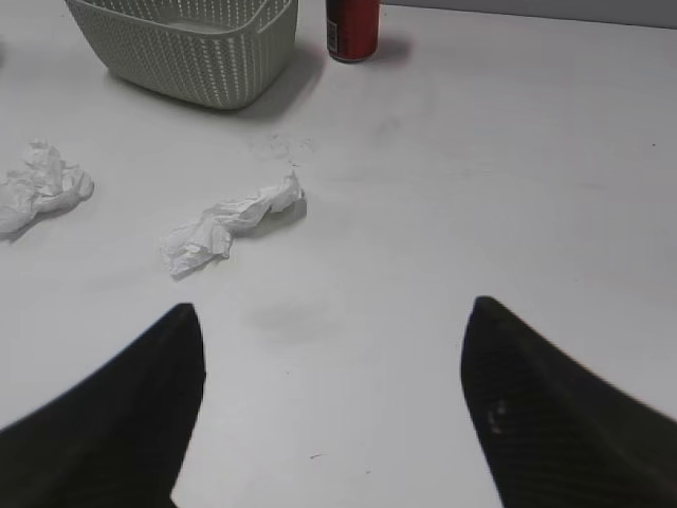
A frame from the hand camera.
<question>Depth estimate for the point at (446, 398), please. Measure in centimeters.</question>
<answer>Roughly 32.4 cm.</answer>
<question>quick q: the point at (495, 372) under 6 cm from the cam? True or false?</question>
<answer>False.</answer>
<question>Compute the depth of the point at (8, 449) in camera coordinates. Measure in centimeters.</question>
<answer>Roughly 6.7 cm.</answer>
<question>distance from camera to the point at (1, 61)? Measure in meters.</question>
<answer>Roughly 0.570 m.</answer>
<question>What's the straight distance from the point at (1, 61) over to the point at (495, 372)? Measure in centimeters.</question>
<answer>Roughly 65.2 cm.</answer>
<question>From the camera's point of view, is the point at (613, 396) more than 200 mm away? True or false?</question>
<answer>False.</answer>
